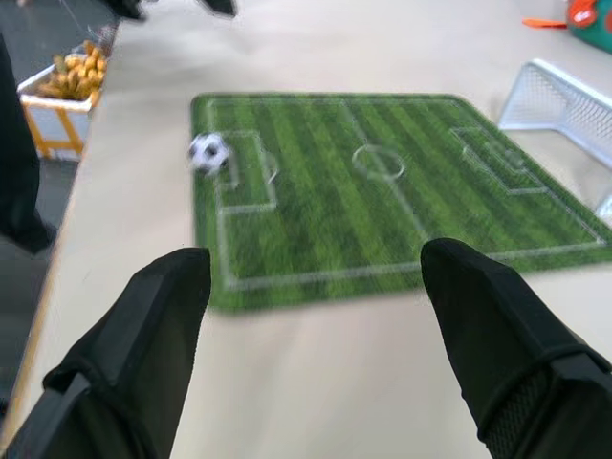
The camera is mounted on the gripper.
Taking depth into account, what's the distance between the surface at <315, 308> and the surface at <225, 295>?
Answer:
4.0 cm.
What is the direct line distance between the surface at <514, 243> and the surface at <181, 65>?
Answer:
29.0 cm.
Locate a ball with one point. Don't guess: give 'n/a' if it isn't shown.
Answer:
<207, 150>
